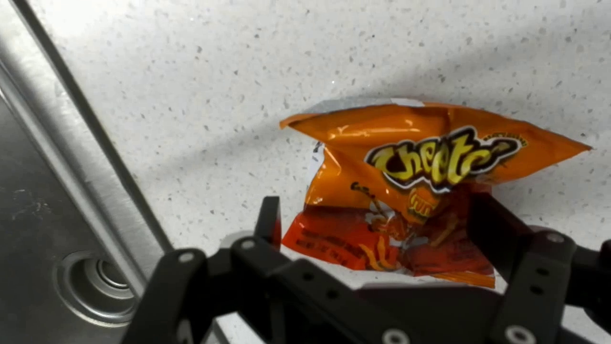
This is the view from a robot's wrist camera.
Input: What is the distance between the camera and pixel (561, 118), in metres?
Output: 0.177 m
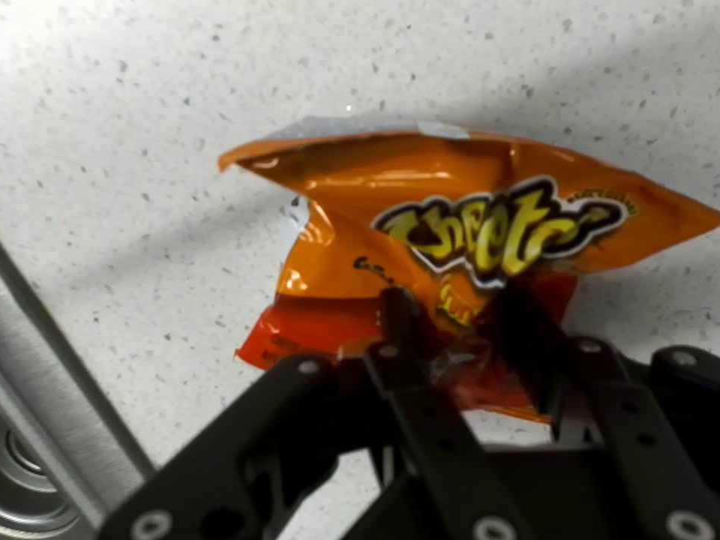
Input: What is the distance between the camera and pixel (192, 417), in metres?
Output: 0.219 m
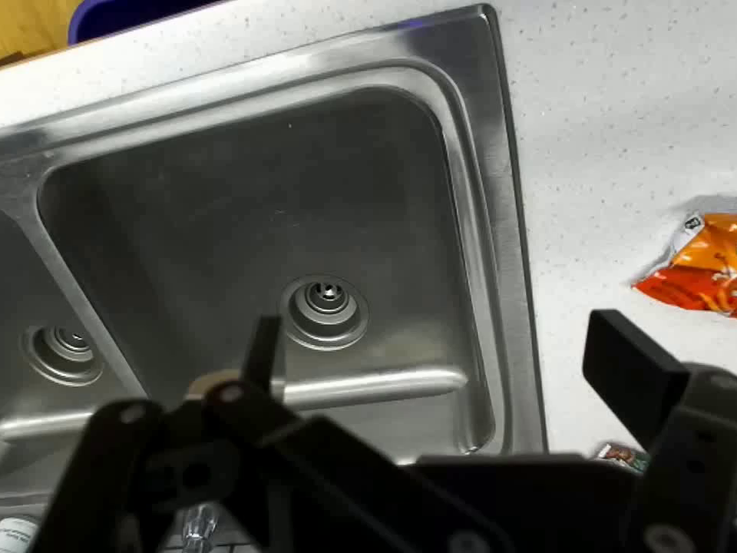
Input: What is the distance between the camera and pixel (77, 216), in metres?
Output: 0.525 m
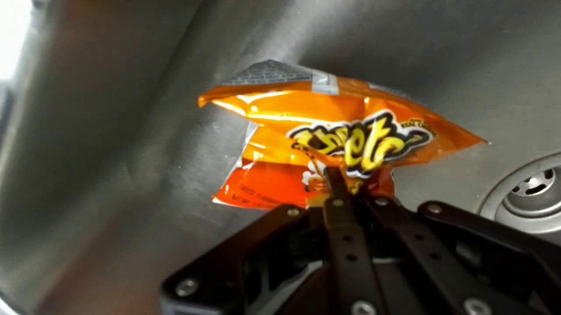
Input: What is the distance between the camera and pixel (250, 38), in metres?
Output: 0.193 m
